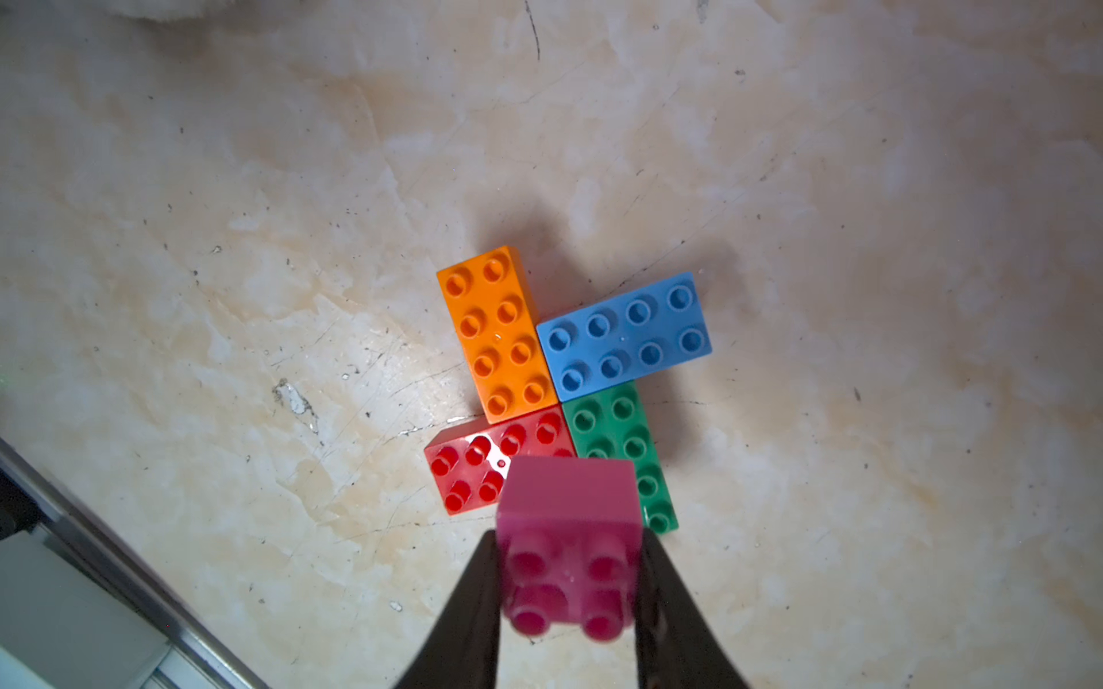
> Which is nearer to bumping into the bottom border of the picture: the pink square brick @ (569, 506) or the small orange studded brick @ (484, 285)?
the pink square brick
> Towing the pink square brick @ (569, 506) and the small orange studded brick @ (484, 285) away from the lens together, is the pink square brick @ (569, 506) the trailing one?
yes
> If you cropped rows off the top of the photo one at a time, which of the blue studded oblong brick @ (637, 333) or the pink square brick @ (569, 506) would disappear first?
the blue studded oblong brick
